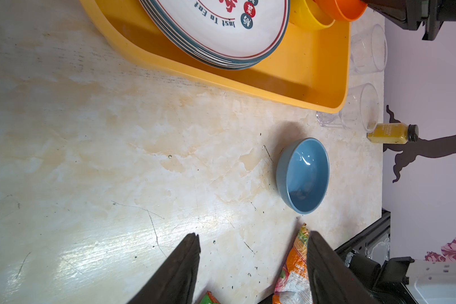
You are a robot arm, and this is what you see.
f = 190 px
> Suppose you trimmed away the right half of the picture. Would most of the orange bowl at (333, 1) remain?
no
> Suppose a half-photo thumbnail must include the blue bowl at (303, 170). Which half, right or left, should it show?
right
